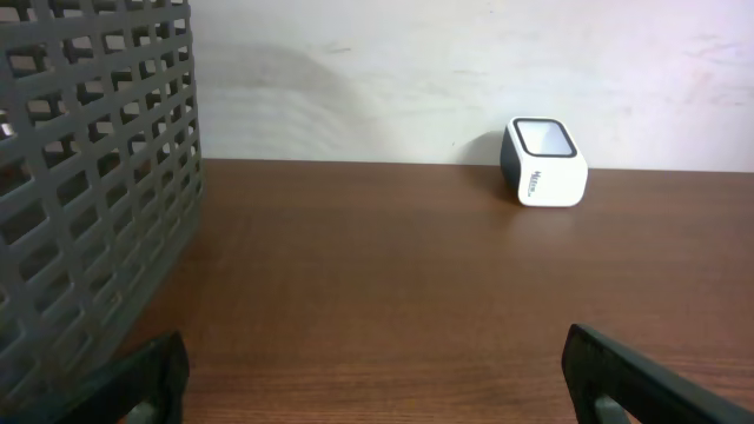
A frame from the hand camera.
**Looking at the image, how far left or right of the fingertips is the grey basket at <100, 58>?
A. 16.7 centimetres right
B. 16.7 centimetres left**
B

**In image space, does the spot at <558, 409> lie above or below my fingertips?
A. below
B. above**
A

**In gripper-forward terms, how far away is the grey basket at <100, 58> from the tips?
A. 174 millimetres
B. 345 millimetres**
A

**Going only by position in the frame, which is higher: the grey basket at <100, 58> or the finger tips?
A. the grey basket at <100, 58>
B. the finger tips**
A

